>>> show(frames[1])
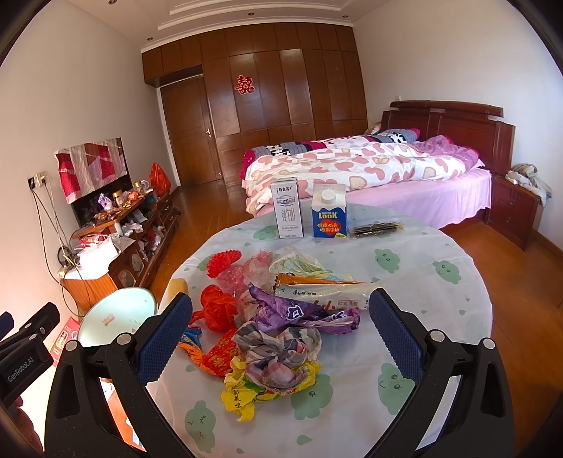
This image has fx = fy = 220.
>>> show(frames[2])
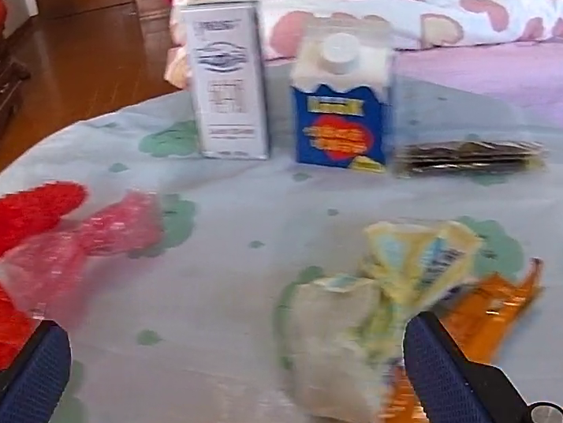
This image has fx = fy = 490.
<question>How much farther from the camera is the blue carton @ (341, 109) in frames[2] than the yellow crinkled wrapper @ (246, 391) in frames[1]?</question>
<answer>7.5 inches</answer>
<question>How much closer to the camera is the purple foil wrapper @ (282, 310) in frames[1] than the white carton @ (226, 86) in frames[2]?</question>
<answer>6.0 inches</answer>
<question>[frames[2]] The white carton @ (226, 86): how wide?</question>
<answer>about 2.3 inches</answer>
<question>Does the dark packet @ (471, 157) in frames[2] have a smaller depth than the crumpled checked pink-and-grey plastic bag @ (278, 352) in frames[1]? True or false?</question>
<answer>false</answer>
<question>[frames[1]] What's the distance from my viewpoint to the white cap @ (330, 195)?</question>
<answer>about 16.9 inches</answer>
